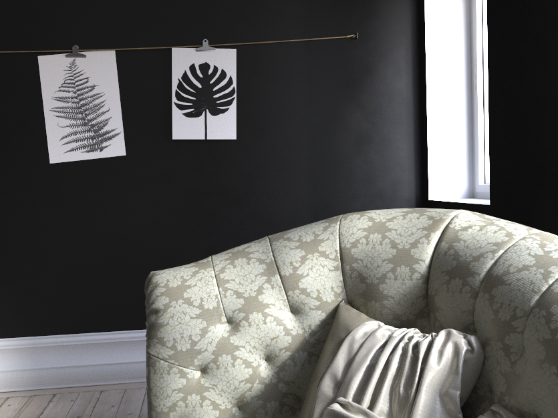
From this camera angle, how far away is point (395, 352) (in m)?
1.61

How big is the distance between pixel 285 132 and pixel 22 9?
177cm

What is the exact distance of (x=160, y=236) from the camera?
148 inches

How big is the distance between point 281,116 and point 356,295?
6.81 feet

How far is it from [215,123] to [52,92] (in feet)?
3.32

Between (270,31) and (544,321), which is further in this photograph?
(270,31)

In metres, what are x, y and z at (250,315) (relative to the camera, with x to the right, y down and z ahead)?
(-0.10, 0.35, 1.96)

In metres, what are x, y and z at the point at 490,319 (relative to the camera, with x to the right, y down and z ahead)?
(0.55, 0.29, 1.56)

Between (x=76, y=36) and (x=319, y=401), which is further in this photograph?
(x=76, y=36)

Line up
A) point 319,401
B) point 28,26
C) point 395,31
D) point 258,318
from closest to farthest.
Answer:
point 319,401, point 258,318, point 28,26, point 395,31

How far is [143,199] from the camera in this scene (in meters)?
3.72

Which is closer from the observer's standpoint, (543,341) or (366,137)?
(543,341)

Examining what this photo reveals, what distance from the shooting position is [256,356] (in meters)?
1.95

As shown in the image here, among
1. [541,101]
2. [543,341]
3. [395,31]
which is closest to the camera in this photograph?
[543,341]

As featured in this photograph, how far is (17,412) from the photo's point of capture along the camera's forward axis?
10.8 ft

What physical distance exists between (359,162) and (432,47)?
862mm

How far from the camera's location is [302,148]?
384 centimetres

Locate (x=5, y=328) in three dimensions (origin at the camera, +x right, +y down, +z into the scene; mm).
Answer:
(-1702, 743, 3653)

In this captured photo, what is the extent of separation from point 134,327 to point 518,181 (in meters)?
2.42

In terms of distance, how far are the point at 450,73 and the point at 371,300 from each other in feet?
7.90

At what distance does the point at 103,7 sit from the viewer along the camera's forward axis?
3.64m

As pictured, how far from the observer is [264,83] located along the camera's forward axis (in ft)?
12.4

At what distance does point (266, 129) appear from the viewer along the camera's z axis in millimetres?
3801
